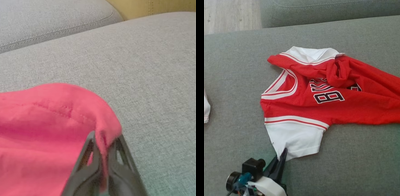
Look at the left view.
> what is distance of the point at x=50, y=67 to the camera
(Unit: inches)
approx. 10.7 in
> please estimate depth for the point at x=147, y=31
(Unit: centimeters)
approx. 32.9 cm
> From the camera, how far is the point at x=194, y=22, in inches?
approx. 13.7 in
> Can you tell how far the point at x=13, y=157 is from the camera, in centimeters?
approx. 12.7 cm
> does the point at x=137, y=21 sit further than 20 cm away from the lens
yes
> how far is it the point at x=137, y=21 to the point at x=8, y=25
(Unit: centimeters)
approx. 31.5 cm
